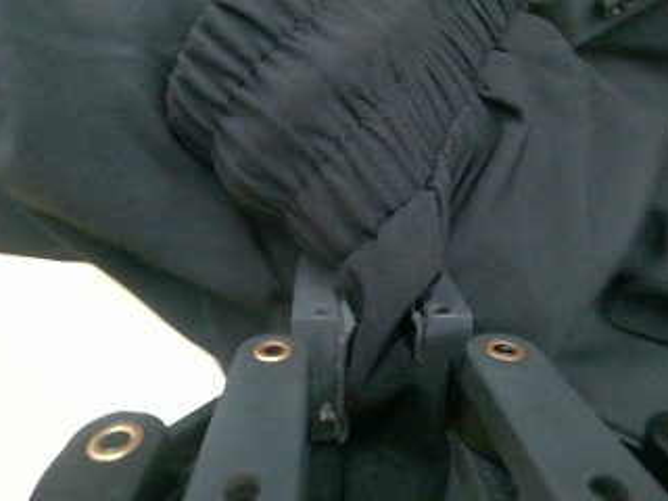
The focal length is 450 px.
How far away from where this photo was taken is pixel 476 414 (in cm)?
6.8

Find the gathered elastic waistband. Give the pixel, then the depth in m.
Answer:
[347,115], 0.086 m

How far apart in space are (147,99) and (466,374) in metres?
0.088

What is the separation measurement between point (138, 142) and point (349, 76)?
49 mm

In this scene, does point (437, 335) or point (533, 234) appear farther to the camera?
point (533, 234)

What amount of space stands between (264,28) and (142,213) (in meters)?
0.047

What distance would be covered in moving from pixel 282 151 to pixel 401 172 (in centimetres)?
2.3

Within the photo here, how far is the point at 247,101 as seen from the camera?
0.282ft

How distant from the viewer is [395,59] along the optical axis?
9.0 cm

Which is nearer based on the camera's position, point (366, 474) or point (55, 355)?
point (366, 474)

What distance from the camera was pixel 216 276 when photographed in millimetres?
101

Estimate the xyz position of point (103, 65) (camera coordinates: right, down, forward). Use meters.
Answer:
(-0.052, -0.042, 0.100)

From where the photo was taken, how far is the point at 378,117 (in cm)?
8.7

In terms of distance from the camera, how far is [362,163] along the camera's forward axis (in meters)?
0.085

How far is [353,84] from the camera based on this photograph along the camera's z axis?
86 millimetres

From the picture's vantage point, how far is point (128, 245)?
0.333ft

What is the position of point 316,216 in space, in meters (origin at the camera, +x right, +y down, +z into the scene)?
(-0.003, -0.007, 0.086)
